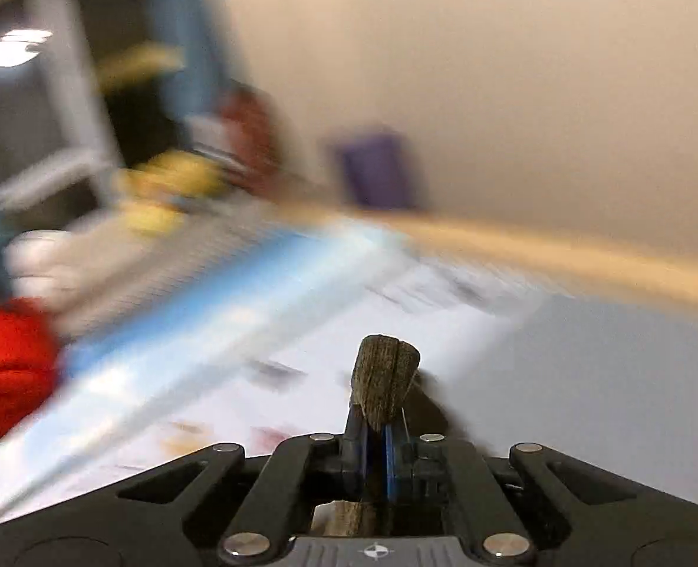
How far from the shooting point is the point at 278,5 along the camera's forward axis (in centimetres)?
137.6

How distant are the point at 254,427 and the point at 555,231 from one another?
2.891ft

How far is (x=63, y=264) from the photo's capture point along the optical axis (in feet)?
4.234

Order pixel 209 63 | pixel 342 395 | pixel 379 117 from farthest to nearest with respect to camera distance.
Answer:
pixel 209 63, pixel 379 117, pixel 342 395

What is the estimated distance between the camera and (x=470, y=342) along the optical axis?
54.1cm

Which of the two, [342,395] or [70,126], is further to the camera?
[70,126]

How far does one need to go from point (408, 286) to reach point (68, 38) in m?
2.292

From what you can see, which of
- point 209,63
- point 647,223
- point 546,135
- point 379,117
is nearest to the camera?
point 647,223

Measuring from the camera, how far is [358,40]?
1284mm

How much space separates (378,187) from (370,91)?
338 mm

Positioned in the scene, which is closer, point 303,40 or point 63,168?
point 303,40

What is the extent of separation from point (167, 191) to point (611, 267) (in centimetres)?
139.3

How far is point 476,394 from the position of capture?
1.481ft

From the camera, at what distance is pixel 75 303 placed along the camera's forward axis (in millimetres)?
1262

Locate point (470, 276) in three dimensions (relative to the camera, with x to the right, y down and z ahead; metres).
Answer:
(0.195, -0.012, 0.696)

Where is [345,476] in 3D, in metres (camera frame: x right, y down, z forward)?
(-0.001, 0.041, 0.089)

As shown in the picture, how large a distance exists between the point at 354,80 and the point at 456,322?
1.117 m

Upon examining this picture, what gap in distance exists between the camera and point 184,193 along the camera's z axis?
4.777ft

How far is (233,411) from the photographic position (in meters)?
0.591

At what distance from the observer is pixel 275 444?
0.497 metres

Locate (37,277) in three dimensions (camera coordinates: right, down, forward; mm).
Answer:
(-1052, -41, 1225)

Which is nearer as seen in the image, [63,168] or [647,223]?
[647,223]

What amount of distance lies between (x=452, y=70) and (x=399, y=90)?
0.773ft
